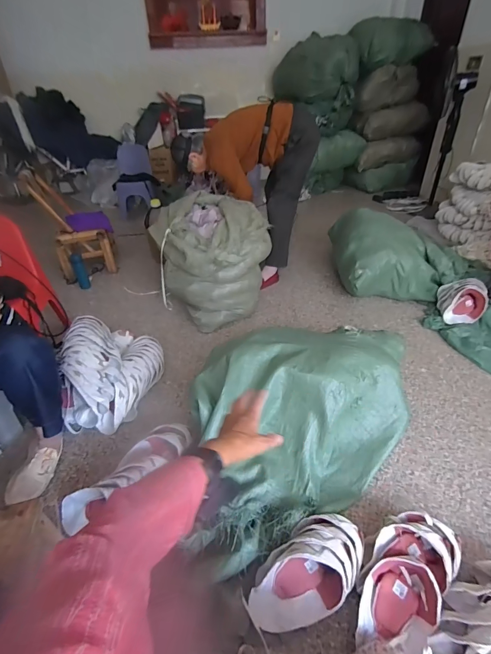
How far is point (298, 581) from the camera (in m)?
0.68
